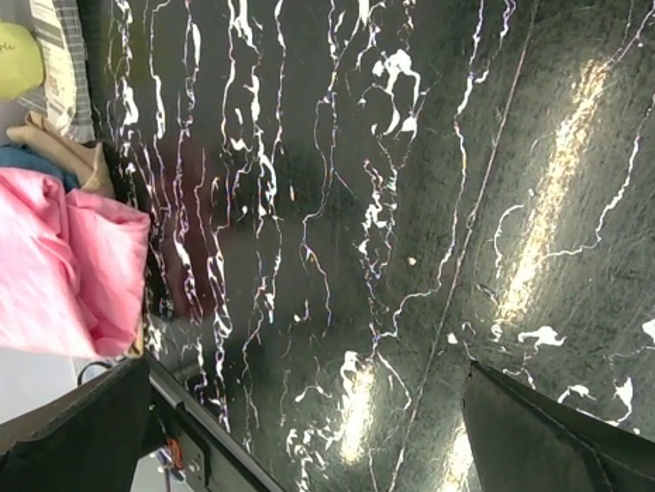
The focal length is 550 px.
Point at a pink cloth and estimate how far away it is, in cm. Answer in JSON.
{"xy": [47, 261], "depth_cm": 52.8}
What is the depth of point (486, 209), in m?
0.266
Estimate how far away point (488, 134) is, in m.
0.253
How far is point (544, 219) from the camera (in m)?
0.247
